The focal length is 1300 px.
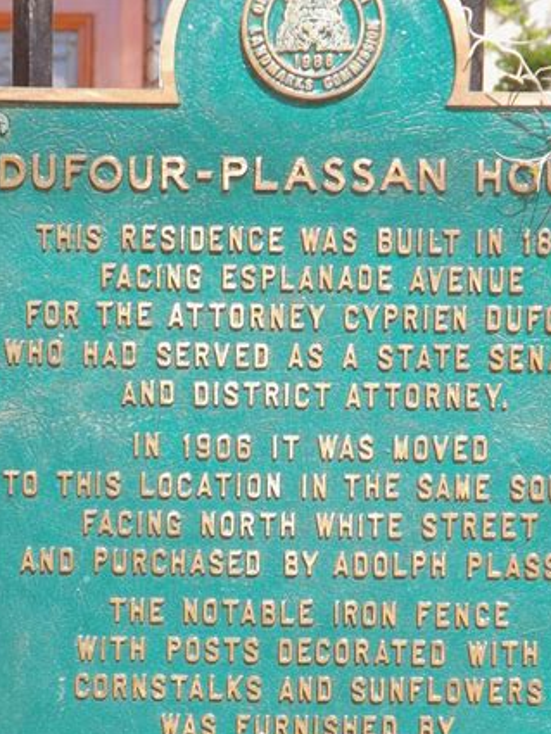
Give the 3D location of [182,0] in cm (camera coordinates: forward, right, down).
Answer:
(232, -16, -65)

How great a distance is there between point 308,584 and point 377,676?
0.21 meters

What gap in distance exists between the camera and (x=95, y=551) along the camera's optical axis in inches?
92.3

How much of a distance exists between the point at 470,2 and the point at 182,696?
1389mm

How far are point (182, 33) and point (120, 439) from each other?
0.73m

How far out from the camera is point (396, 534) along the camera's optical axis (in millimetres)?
2320

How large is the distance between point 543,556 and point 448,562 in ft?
0.56

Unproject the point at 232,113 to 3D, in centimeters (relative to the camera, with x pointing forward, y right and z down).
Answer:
(233, -8, -45)

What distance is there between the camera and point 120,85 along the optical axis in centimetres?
565

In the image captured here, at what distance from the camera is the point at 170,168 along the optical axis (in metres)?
2.33

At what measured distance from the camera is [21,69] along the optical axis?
8.01ft

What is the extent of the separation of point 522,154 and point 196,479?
82 cm

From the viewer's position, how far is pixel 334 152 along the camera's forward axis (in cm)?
232

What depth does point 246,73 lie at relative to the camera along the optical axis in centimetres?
233

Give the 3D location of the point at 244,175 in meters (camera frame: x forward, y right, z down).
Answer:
(2.33, -0.06, -0.34)

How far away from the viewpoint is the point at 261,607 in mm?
2340

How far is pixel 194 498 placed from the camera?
2.33m

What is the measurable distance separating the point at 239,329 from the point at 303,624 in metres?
0.55
